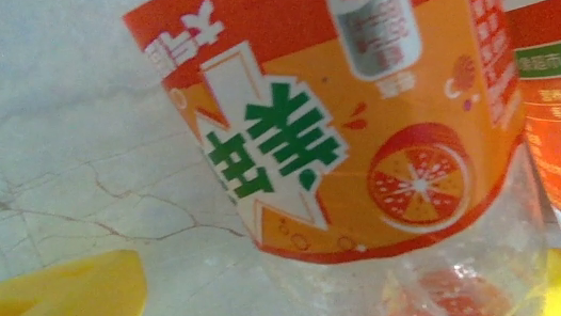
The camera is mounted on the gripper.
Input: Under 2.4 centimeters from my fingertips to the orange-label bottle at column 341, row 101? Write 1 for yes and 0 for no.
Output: 0
